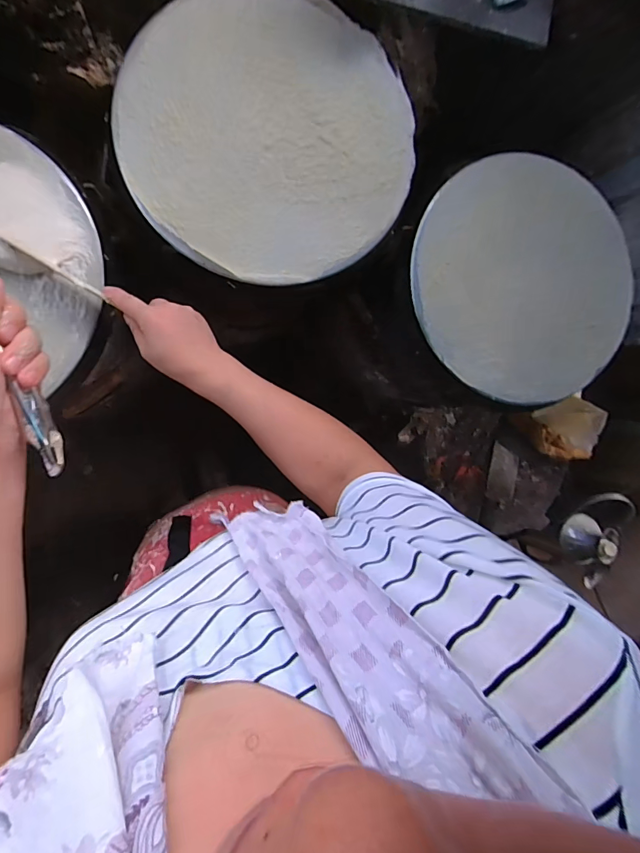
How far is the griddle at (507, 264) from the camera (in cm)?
58.1
